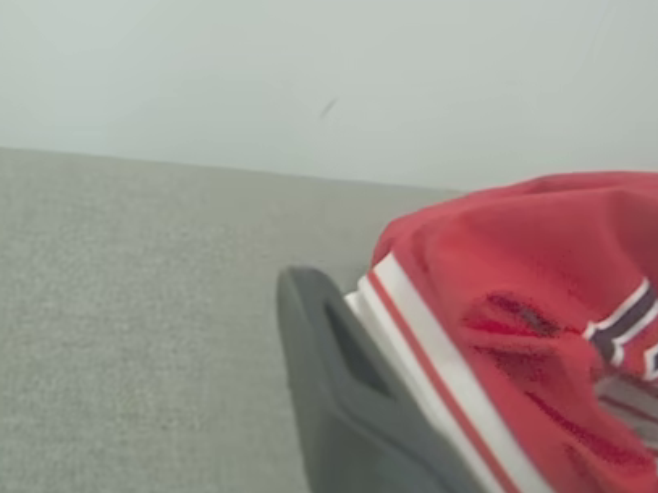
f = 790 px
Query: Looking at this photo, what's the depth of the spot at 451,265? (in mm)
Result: about 259 millimeters
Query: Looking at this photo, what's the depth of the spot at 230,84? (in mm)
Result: about 638 millimeters
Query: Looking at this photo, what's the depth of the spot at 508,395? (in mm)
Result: about 239 millimeters
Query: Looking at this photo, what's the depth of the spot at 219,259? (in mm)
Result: about 363 millimeters
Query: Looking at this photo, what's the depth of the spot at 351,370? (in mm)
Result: about 94 millimeters
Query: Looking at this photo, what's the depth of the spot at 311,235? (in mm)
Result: about 413 millimeters
